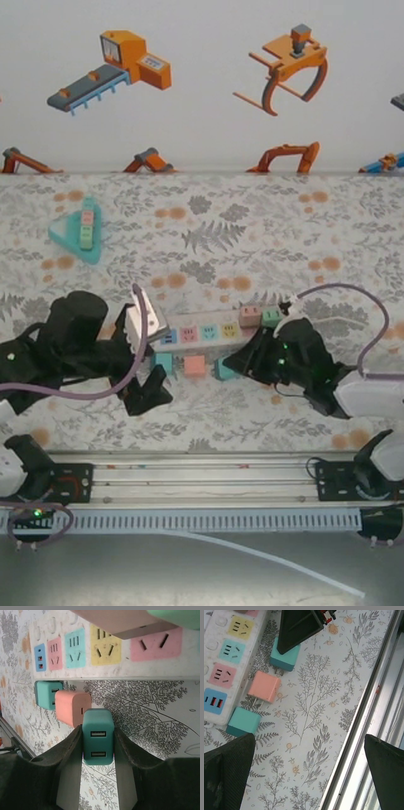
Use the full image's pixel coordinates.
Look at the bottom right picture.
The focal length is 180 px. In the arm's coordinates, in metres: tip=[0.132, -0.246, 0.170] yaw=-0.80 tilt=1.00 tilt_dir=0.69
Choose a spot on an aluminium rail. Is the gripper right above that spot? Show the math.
Aluminium rail: at (377, 723)
Where the gripper would land: (297, 737)
Gap right in the image: about 0.152 m
Gap up in the image: about 0.027 m
Image right, in the arm's axes = (cos(yaw), sin(yaw)) = (cos(-0.80), sin(-0.80)) = (0.697, -0.717)
Image up, in the arm's axes = (-sin(yaw), cos(yaw)) = (0.717, 0.697)
Move = gap right * image right + gap up * image up = 0.152 * (0.697, -0.717) + 0.027 * (0.717, 0.697) = (0.125, -0.090) m
Target = tip + move = (0.132, -0.246) + (0.125, -0.090) = (0.257, -0.336) m
Distance to move = sqrt(0.125^2 + (-0.090)^2) = 0.154 m
Lined up (within 0.02 m)? 0.154 >= 0.02, so no
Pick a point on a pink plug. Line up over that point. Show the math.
Pink plug: at (264, 687)
Where the gripper would land: (297, 737)
Gap right in the image: about -0.055 m
Gap up in the image: about 0.078 m
Image right, in the arm's axes = (cos(yaw), sin(yaw)) = (cos(-0.80), sin(-0.80)) = (0.697, -0.717)
Image up, in the arm's axes = (-sin(yaw), cos(yaw)) = (0.717, 0.697)
Move = gap right * image right + gap up * image up = -0.055 * (0.697, -0.717) + 0.078 * (0.717, 0.697) = (0.018, 0.094) m
Target = tip + move = (0.132, -0.246) + (0.018, 0.094) = (0.150, -0.152) m
Distance to move = sqrt(0.018^2 + 0.094^2) = 0.096 m
Lined up to begin with (within 0.02 m)? 0.096 >= 0.02, so no
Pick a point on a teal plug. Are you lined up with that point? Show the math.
Teal plug: at (284, 656)
Where the gripper would land: (297, 737)
Gap right in the image: about -0.025 m
Gap up in the image: about 0.133 m
Image right, in the arm's axes = (cos(yaw), sin(yaw)) = (cos(-0.80), sin(-0.80)) = (0.697, -0.717)
Image up, in the arm's axes = (-sin(yaw), cos(yaw)) = (0.717, 0.697)
Move = gap right * image right + gap up * image up = -0.025 * (0.697, -0.717) + 0.133 * (0.717, 0.697) = (0.078, 0.111) m
Target = tip + move = (0.132, -0.246) + (0.078, 0.111) = (0.210, -0.135) m
Distance to move = sqrt(0.078^2 + 0.111^2) = 0.136 m
Lined up (within 0.02 m)? 0.136 >= 0.02, so no
